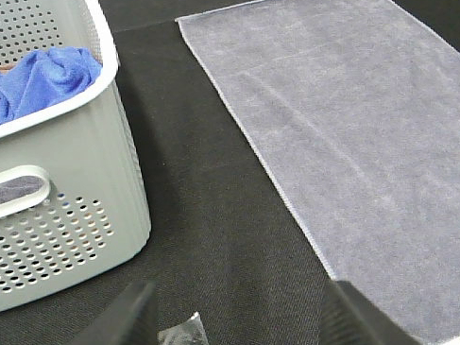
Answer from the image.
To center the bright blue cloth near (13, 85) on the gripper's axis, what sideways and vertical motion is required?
Left 22.1 centimeters; up 0.4 centimeters.
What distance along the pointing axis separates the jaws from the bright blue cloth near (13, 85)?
38.6 centimeters.
